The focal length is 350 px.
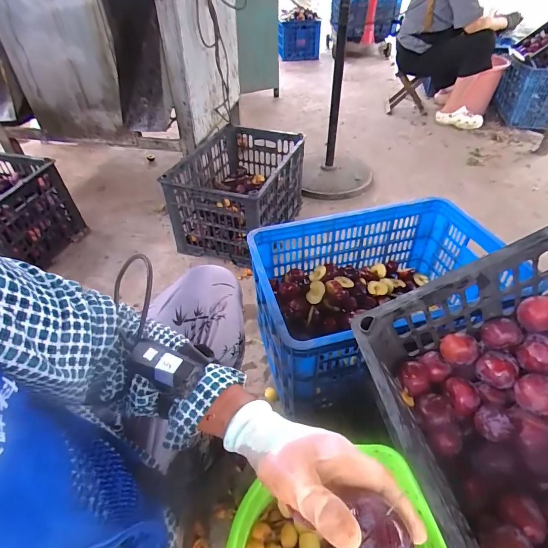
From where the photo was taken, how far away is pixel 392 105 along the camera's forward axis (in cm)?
220.0

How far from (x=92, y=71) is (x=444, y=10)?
1578mm

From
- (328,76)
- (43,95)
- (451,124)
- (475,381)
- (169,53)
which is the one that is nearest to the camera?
(475,381)

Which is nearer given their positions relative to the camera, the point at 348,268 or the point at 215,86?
the point at 348,268

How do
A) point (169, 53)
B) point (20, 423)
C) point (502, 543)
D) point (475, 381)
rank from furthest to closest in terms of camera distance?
point (169, 53)
point (475, 381)
point (502, 543)
point (20, 423)

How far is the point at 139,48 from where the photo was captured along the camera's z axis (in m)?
1.093

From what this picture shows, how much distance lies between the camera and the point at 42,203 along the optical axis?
1.082 meters

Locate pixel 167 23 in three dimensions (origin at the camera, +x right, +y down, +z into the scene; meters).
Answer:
(-0.280, -0.660, 0.913)

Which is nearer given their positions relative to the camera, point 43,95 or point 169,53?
point 169,53

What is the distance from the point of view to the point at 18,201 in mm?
1046

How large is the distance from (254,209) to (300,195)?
0.496m

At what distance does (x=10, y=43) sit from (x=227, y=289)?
3.578 feet

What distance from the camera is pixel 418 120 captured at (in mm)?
2108

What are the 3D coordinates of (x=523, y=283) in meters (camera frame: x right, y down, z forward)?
(0.342, 0.013, 0.474)

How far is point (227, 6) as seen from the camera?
42.78 inches

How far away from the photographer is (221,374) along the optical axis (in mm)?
352

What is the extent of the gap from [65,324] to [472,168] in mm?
1892

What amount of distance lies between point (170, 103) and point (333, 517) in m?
1.255

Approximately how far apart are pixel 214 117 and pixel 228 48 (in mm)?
253

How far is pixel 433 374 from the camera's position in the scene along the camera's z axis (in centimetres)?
52.1

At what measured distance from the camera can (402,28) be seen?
1.844m

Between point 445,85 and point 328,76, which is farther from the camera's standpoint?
point 328,76

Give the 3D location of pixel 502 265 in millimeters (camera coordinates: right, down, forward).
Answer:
(286, -10, 433)
